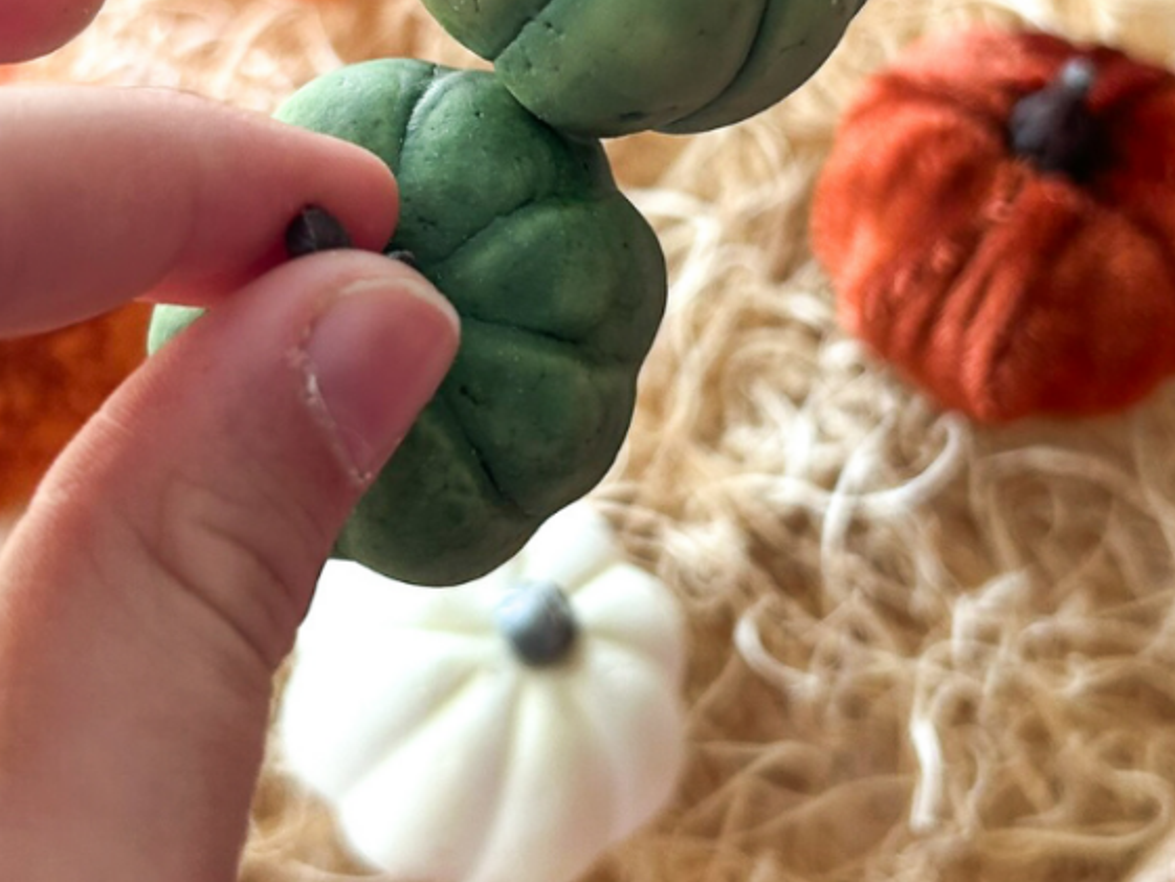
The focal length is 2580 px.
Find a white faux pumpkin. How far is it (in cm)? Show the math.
Position in the image: (493, 713)
Endpoints: (285, 763), (681, 665)
Apparent span = √((681 - 285)² + (763 - 665)²) = 408 px
Physical span ≈ 3.9 cm
Distance from the camera = focal length · physical span / apparent span = 2580 · 3.9 / 408 = 24.7 cm
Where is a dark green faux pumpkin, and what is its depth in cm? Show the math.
Position in the image: (512, 304)
Endpoints: (478, 72), (507, 558)
Apparent span = √((507 - 478)² + (558 - 72)²) = 487 px
Physical span ≈ 3.5 cm
Distance from the camera = focal length · physical span / apparent span = 2580 · 3.5 / 487 = 18.5 cm
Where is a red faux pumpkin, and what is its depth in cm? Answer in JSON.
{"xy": [1029, 223], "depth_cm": 24.7}
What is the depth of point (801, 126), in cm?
27.8
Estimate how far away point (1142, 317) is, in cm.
24.7
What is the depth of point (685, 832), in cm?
25.6
